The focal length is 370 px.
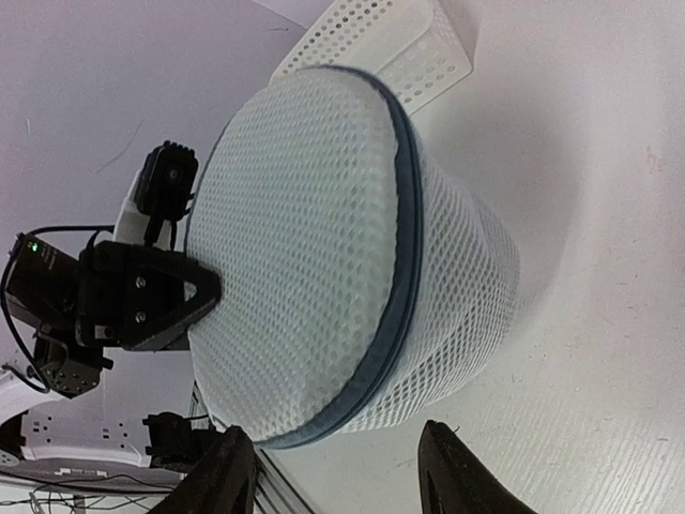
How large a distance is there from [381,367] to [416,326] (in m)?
0.016

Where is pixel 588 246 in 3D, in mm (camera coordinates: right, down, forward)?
(174, -8, 213)

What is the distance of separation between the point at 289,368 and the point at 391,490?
0.863 ft

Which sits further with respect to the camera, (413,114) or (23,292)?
(413,114)

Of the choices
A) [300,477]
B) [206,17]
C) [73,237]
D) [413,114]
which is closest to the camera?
[413,114]

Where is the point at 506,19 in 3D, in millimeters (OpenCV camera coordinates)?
(175, -243, 293)

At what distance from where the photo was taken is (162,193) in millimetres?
236

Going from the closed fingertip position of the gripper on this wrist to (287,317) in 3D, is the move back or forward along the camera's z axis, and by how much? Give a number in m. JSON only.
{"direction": "forward", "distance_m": 0.038}

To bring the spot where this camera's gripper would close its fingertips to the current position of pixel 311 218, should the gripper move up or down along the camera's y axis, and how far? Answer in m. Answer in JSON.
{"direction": "up", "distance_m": 0.065}

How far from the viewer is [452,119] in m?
0.336

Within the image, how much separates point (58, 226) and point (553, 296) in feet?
2.241

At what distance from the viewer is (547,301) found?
0.232 m

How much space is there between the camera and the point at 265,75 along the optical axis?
66.7cm

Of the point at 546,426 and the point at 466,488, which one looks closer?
the point at 466,488

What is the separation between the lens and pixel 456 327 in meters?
0.130

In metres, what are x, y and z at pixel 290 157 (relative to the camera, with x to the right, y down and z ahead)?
(-0.018, -0.039, 0.140)

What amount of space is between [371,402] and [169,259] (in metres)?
0.145

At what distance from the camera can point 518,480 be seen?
0.695 ft

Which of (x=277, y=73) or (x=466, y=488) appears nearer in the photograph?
(x=466, y=488)

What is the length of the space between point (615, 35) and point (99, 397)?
35.77 inches

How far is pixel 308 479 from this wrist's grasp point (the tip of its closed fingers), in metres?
0.380

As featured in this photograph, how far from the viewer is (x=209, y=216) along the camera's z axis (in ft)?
0.632

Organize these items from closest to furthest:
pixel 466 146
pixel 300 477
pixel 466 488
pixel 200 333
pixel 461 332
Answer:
pixel 466 488, pixel 461 332, pixel 200 333, pixel 466 146, pixel 300 477

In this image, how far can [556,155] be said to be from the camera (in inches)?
9.55

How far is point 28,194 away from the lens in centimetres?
45.9

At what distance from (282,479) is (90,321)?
1.191 ft

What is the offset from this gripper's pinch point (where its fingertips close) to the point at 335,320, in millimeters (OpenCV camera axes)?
(0, -32, 17)
